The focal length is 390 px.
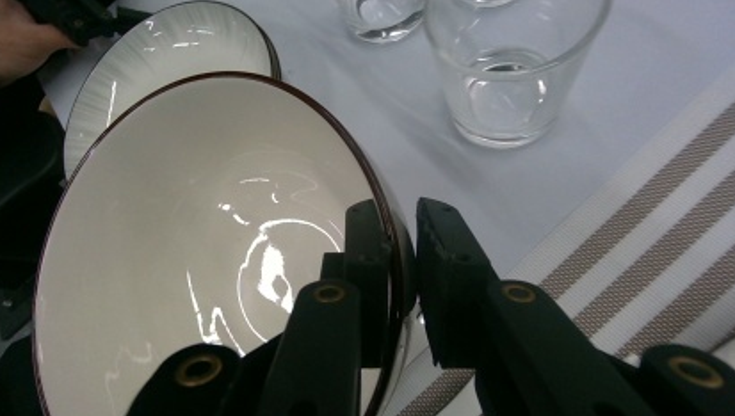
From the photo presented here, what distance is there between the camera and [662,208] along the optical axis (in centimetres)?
19.6

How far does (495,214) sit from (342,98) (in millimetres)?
132

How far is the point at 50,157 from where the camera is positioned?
1.208 feet

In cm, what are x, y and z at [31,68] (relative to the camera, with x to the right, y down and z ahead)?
(-29.9, -12.4, 34.0)

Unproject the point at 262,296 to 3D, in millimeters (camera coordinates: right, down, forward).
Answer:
(-45, 38, 166)

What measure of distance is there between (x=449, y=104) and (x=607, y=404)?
185 mm

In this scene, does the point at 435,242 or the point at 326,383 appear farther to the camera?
the point at 435,242

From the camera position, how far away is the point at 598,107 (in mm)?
219

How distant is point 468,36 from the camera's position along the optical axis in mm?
257

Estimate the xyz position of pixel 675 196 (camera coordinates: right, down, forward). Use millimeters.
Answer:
(156, -6, 196)

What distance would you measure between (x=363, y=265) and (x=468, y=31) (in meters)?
0.233

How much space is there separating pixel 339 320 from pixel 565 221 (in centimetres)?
18.1

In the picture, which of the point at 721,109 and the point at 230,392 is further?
the point at 721,109

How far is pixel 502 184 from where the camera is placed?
0.732 ft

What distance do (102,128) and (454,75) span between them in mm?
283

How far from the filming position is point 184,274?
169 millimetres

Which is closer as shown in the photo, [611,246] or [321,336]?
[321,336]

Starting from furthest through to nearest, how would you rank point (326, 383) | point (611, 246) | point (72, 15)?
point (72, 15) → point (611, 246) → point (326, 383)

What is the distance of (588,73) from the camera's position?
0.227m

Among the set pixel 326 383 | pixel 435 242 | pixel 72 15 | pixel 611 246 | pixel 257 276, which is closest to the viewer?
pixel 326 383

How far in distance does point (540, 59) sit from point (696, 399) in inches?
9.00

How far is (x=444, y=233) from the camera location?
0.283ft

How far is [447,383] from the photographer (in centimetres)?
20.2
